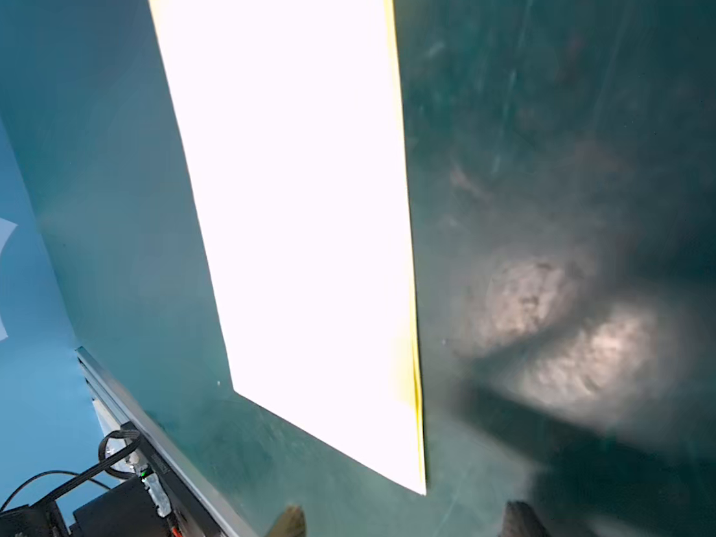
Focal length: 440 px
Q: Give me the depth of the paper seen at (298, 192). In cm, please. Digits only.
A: 12
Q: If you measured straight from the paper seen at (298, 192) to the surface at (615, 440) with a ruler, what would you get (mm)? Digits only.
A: 94
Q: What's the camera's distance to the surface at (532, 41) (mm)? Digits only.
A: 68
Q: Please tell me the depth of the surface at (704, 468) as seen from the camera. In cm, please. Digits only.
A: 6
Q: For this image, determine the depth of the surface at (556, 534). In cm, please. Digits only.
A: 9
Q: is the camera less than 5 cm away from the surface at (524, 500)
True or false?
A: False
